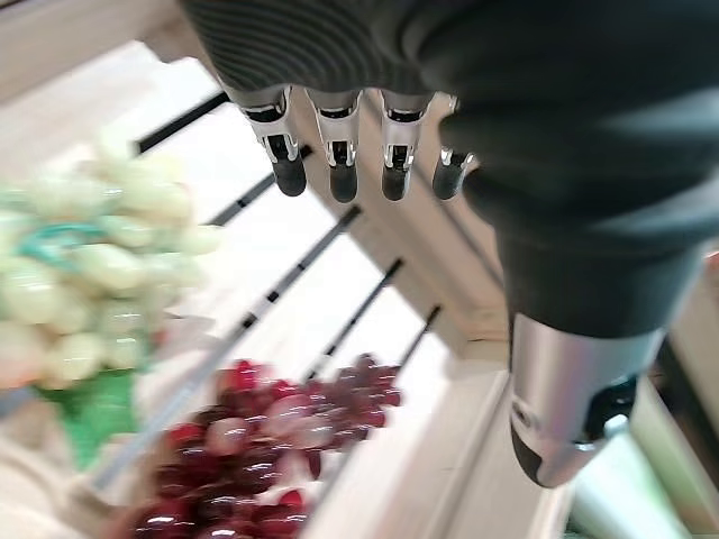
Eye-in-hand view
The z-distance from the camera to pixel (427, 328) is 0.40 meters.
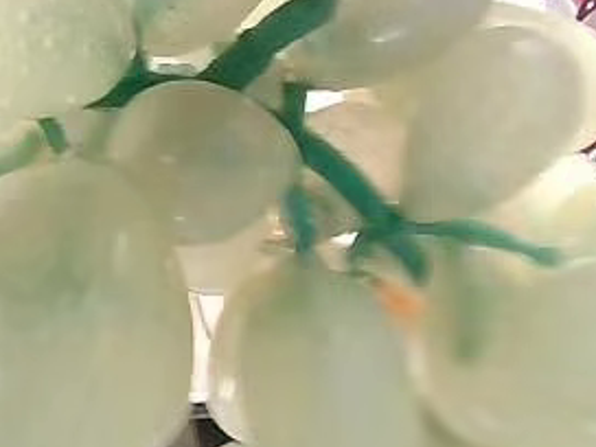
The z-distance from the camera to pixel (60, 31) is 0.07 meters.
